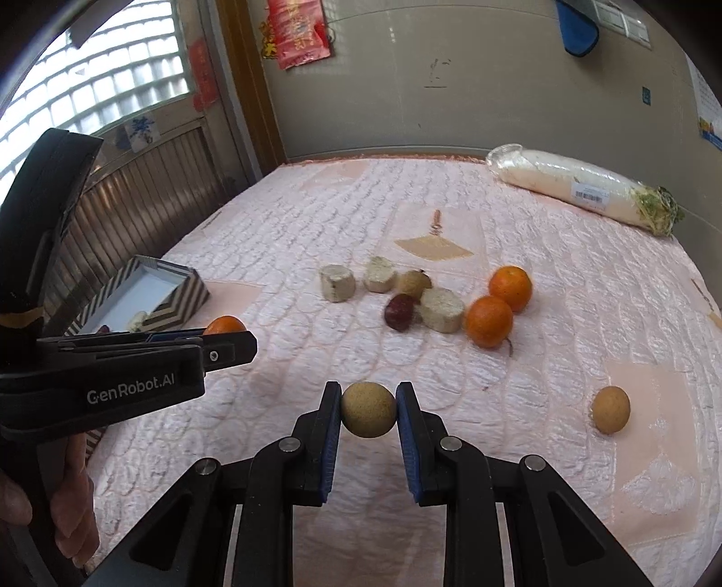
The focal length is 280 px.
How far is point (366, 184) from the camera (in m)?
0.400
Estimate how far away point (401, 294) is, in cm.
19.6
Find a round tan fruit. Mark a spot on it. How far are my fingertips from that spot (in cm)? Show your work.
Where the fingertips would meet: at (364, 396), depth ≈ 12.9 cm
Round tan fruit: at (368, 413), depth ≈ 10.5 cm
Ahead = object depth − fingertip depth = 10.5 − 12.9 = -2.4 cm
Right of the fingertips ≈ 0.1 cm
Down from the fingertips ≈ 0.0 cm
Total distance = √(ahead² + right² + down²) = √((-2.4)² + 0.1² + 0.0²) = 2.4 cm
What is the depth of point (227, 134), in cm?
55.9
